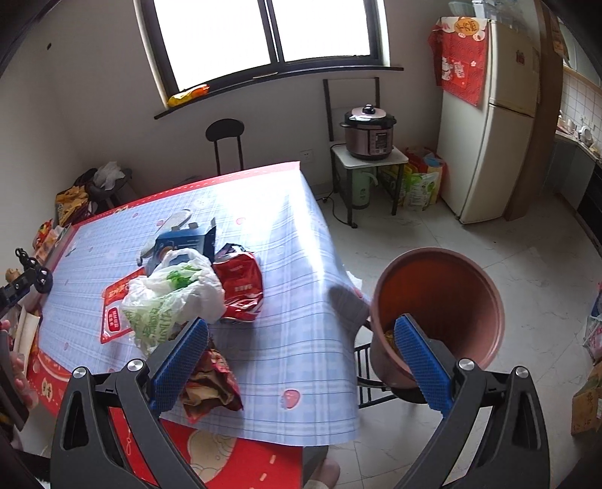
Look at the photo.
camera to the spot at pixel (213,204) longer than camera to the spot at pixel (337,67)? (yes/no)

No

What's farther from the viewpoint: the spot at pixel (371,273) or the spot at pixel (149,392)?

The spot at pixel (371,273)

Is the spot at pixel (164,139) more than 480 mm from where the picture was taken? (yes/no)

Yes

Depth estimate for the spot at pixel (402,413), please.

718 mm

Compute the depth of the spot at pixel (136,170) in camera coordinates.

1279 mm

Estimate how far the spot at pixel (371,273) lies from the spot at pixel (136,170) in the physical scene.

1705 mm

